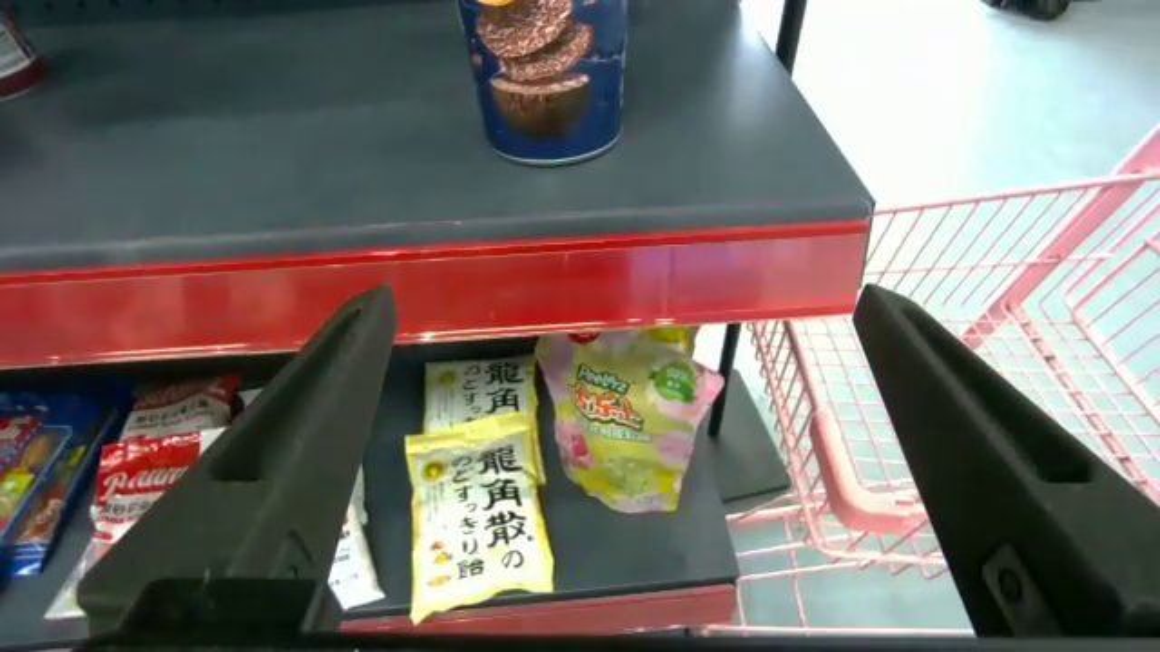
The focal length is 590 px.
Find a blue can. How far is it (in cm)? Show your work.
Pixel: (546, 44)
Endpoints: (477, 82), (622, 82)
Apparent size = 622 − 477 = 145 px
Real size ≈ 6.3 cm
Depth = focal length × real size / apparent size = 590 × 6.3 / 145 = 25.6 cm
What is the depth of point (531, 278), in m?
0.269
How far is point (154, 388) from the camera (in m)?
0.729
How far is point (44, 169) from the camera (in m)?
0.304
